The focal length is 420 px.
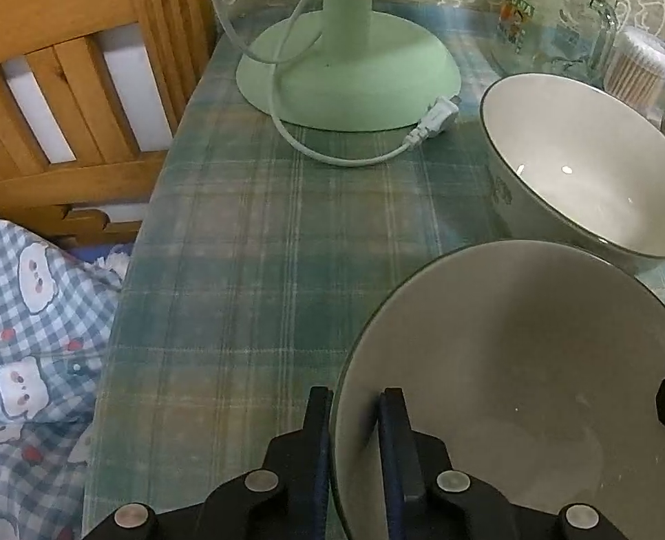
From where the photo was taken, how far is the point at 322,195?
234 mm

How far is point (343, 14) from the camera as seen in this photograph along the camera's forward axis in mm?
254

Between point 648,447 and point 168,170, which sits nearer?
point 648,447

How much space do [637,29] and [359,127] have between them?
0.29 m

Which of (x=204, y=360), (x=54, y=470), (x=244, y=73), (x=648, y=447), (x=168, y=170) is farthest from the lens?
(x=54, y=470)

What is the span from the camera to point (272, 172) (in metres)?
0.24

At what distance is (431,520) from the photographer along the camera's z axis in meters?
0.07

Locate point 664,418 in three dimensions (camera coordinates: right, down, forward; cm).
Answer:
(11.5, 5.0, 10.6)

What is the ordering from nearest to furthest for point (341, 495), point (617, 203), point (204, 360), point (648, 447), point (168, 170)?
point (341, 495)
point (648, 447)
point (204, 360)
point (617, 203)
point (168, 170)

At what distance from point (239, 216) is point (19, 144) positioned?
48.8 cm

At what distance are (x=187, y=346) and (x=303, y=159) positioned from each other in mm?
130

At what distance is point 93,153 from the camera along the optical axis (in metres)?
0.49

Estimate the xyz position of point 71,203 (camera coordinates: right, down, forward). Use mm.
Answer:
(-425, -112, 587)

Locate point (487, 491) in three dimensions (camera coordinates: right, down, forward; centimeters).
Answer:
(2.9, 4.2, 6.9)

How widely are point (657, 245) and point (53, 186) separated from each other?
70.7 cm

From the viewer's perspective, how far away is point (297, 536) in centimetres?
6.4

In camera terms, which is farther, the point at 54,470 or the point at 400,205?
the point at 54,470

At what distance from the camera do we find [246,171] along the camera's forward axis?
0.24 m

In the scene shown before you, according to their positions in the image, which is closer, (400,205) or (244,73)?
(400,205)

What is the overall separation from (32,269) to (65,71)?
0.27m

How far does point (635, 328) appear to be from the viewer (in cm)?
11.9

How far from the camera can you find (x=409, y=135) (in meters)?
0.25

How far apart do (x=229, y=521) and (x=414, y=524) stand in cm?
3.3
